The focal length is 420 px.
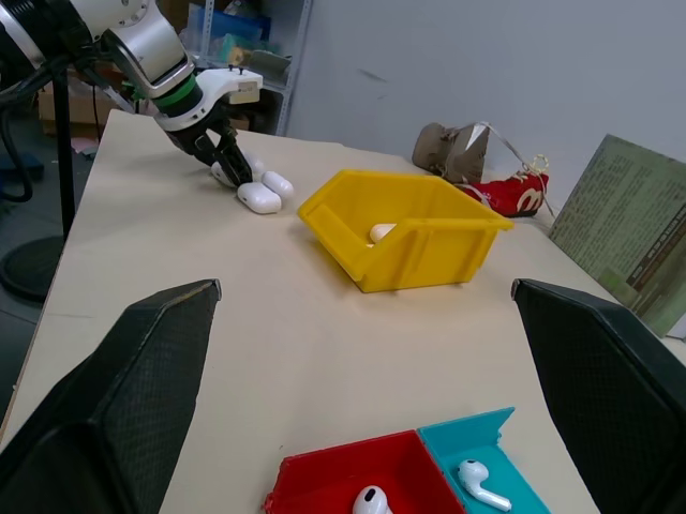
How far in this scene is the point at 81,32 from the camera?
1.123ft

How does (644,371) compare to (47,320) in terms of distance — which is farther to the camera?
(47,320)

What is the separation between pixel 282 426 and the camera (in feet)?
0.79

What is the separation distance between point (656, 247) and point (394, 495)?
1.562 ft

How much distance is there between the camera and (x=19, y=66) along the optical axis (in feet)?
1.06

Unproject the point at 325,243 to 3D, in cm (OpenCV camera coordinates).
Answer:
(-1.2, -1.3, 41.0)

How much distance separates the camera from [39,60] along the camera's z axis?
1.086 feet

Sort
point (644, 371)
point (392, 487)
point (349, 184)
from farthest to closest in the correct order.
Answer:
point (349, 184) > point (392, 487) > point (644, 371)

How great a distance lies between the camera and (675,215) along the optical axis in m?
0.49

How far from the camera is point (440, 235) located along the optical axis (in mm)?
382

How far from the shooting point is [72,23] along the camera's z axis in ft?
1.09

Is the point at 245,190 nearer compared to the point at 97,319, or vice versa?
the point at 97,319

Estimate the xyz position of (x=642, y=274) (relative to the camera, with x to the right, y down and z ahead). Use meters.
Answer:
(0.375, 0.022, 0.513)

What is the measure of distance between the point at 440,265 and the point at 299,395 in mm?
209

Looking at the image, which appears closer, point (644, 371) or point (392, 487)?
point (644, 371)

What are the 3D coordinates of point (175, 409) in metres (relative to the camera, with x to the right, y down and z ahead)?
(-0.028, 0.027, 0.073)

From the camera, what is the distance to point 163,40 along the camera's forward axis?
1.258 ft

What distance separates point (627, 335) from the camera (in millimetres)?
67

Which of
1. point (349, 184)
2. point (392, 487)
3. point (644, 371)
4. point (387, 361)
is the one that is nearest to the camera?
point (644, 371)

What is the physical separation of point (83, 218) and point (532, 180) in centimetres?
67.6

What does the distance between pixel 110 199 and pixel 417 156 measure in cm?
59.8

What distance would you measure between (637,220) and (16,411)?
0.65 meters

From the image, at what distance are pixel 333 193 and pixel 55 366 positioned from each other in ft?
0.92
